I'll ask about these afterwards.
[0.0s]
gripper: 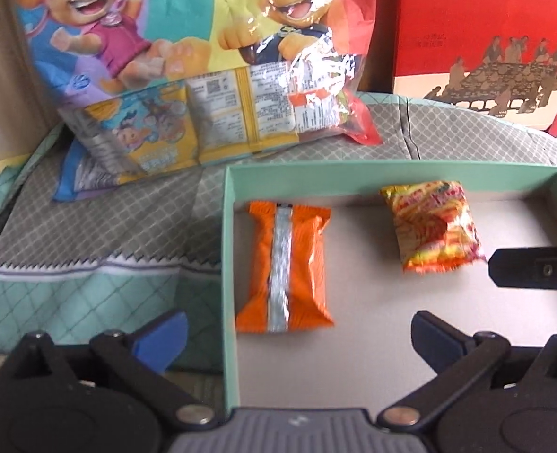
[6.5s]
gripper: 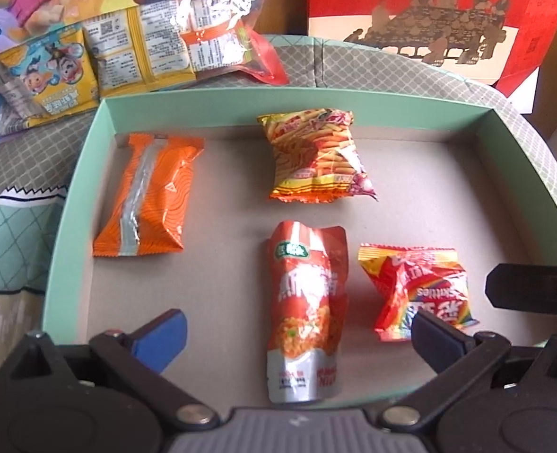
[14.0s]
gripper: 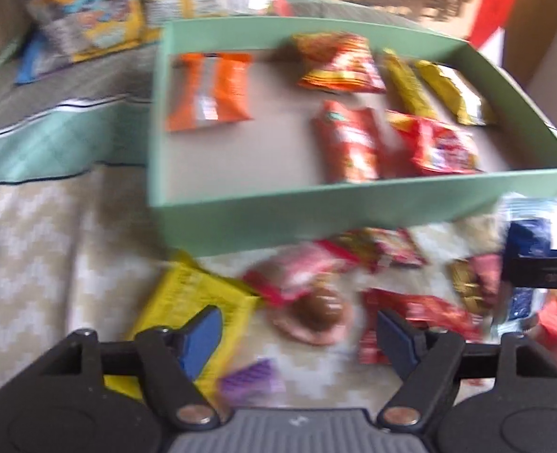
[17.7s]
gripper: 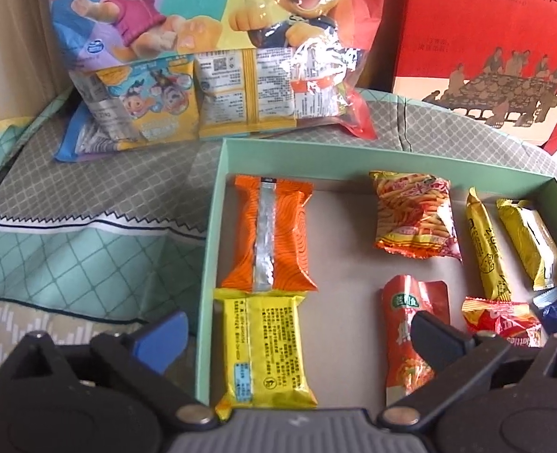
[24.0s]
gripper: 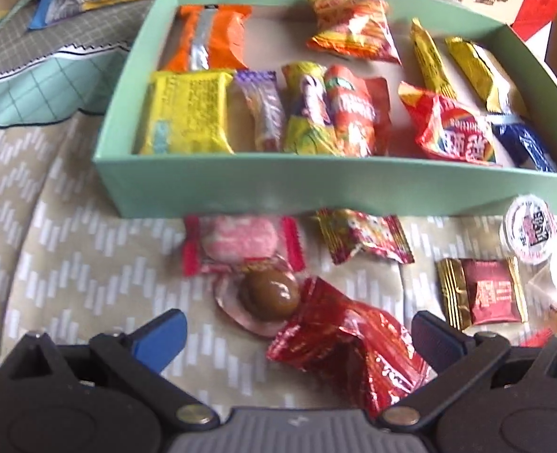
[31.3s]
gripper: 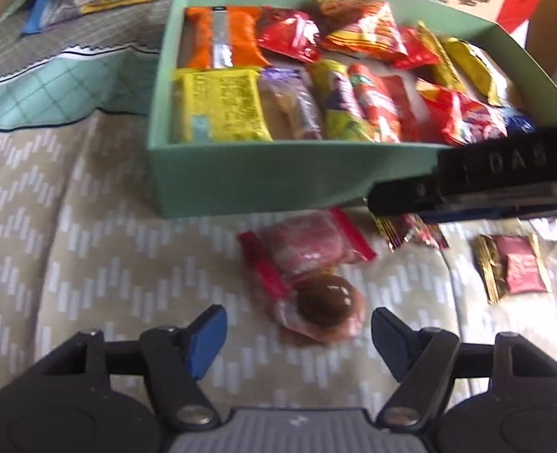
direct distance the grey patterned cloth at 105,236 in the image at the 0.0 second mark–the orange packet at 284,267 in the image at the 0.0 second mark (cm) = 17
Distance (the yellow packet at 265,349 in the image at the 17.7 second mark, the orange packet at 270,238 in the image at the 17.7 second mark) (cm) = 9
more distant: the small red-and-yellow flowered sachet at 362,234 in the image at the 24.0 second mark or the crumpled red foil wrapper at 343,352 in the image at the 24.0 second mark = small red-and-yellow flowered sachet
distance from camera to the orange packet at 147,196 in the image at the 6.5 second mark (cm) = 24
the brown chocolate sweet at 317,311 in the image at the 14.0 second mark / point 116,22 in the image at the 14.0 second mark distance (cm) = 38
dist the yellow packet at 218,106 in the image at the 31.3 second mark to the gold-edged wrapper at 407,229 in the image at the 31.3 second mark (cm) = 14
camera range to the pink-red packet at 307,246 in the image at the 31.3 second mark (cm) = 19
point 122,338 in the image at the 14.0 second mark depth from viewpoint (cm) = 19
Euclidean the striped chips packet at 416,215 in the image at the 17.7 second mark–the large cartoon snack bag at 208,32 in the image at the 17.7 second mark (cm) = 25
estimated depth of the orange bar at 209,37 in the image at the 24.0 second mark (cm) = 26
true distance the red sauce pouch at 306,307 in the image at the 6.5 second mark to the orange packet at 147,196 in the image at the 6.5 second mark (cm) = 14
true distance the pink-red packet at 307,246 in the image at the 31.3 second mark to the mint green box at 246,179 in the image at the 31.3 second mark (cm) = 5
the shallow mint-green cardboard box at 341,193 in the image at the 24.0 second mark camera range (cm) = 19
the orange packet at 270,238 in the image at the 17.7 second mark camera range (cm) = 27
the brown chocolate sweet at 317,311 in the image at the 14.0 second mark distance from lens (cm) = 20
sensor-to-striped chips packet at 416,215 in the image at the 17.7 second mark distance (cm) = 27
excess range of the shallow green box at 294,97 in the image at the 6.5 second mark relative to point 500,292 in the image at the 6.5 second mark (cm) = 15
